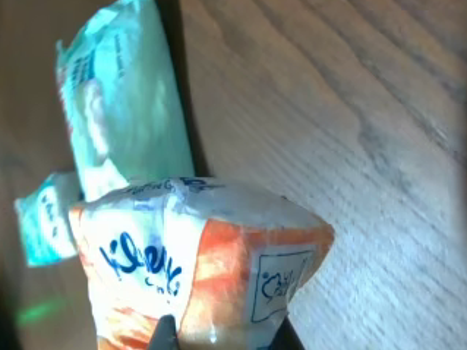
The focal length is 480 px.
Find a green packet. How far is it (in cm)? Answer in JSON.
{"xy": [117, 87], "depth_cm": 22.3}
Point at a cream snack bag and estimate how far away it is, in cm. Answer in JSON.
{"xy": [202, 251], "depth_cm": 7.2}
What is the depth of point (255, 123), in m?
0.21
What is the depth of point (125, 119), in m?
0.22
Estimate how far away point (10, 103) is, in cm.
39.0
